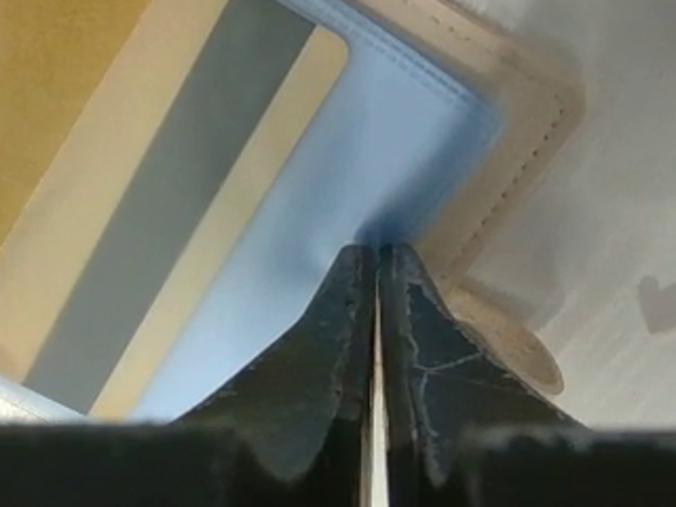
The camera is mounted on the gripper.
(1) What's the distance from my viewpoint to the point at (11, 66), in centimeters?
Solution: 14.1 centimeters
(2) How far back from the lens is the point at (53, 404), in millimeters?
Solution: 174 millimeters
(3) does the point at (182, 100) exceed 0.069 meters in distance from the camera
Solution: yes
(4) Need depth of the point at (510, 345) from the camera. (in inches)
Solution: 6.3 inches
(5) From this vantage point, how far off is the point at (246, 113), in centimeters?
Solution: 14.1 centimeters
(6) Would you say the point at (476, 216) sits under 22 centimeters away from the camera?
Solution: yes
